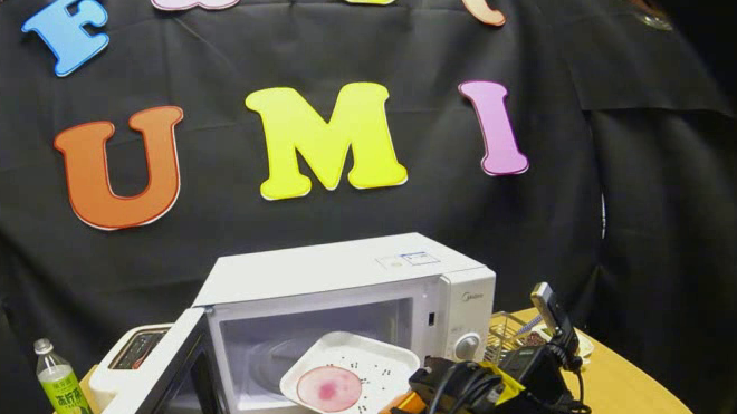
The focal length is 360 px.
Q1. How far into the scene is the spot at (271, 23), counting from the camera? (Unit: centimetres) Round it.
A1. 74 centimetres.

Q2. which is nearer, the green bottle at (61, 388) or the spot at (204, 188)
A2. The green bottle at (61, 388).

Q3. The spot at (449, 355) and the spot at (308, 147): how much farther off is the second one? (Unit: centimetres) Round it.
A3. 32 centimetres.

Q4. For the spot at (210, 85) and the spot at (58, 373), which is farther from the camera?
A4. The spot at (210, 85).

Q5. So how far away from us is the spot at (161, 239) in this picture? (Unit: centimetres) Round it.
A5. 63 centimetres.

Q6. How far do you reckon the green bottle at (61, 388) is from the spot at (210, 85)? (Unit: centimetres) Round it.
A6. 72 centimetres.

